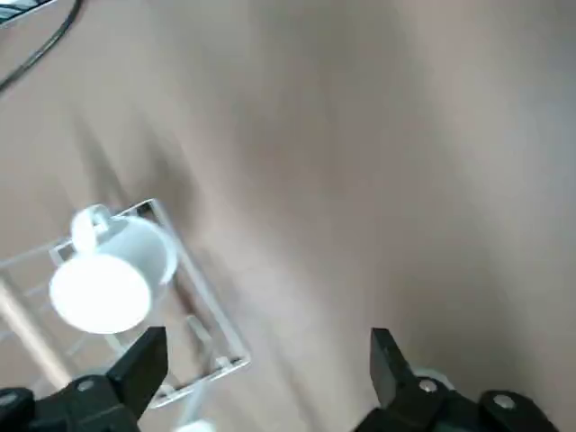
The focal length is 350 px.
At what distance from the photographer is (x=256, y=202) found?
40.0 cm

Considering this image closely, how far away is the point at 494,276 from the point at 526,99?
0.675 feet

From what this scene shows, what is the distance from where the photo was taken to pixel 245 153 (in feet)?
1.28

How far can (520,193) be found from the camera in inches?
15.81

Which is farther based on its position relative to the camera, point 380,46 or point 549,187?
point 549,187

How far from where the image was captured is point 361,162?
1.291ft

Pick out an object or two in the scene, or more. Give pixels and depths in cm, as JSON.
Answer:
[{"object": "white cup", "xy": [113, 274], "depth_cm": 24.7}]

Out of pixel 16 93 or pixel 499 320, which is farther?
pixel 499 320

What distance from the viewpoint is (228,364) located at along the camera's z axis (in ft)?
1.43

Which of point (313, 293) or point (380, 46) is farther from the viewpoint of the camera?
point (313, 293)

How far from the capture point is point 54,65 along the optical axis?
1.221 feet

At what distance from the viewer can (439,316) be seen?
0.43m

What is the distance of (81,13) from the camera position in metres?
0.36

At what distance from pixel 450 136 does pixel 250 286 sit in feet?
0.94

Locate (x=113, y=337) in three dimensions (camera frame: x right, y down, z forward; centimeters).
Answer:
(-21.6, 14.3, 42.7)

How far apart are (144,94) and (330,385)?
1.352 ft

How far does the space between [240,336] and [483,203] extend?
12.96 inches

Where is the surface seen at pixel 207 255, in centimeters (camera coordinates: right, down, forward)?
(-9.6, 4.0, 41.1)
